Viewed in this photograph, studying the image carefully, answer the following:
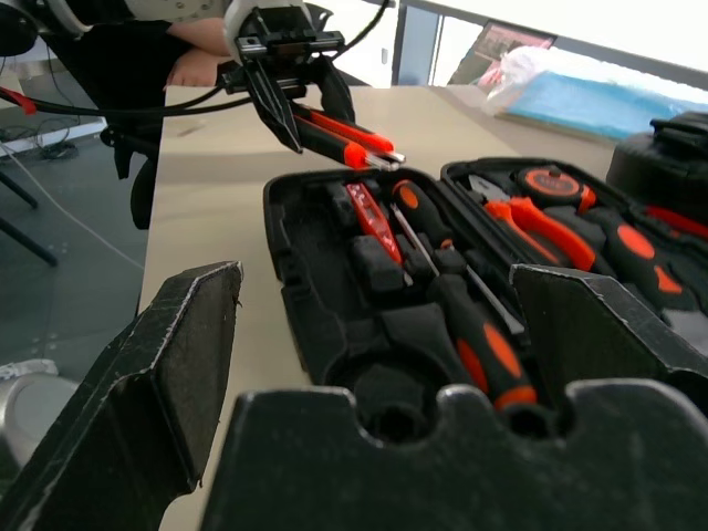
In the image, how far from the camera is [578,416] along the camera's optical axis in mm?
47

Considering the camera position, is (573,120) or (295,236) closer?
(295,236)

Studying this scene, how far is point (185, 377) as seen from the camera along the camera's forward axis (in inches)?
2.55

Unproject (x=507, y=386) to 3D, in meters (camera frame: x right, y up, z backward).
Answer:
(0.071, -0.056, -0.195)

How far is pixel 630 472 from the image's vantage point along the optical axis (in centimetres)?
4.1

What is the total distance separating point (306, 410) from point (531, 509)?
2.4 centimetres

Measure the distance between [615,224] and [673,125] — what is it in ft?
0.572

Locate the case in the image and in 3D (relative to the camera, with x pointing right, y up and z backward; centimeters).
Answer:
(333, 288), at (-1.0, -1.5, -26.2)

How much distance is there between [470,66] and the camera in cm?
106.2

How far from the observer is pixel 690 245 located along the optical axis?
29.7 centimetres

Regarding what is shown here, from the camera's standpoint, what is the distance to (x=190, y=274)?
81mm

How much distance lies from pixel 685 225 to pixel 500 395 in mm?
273

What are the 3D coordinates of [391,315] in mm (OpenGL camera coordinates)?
(22, -28, -229)

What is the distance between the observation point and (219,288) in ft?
0.281

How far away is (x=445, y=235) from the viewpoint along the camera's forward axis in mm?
293

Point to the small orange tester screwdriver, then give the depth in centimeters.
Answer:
(365,219), 29.7 centimeters

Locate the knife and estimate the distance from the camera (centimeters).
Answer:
[345, 137], 32.5 centimeters

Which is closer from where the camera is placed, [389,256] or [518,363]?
[518,363]

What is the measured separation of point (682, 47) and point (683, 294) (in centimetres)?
74.0

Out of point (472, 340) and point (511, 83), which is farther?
point (511, 83)
